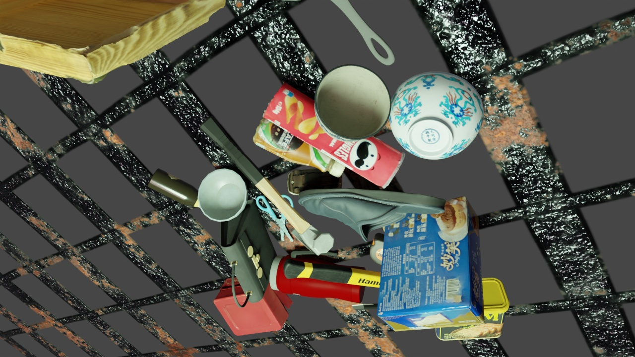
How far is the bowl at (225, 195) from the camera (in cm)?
92.4
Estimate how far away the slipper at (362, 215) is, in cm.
79.1
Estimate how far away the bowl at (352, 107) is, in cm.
69.6
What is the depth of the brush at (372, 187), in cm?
85.3
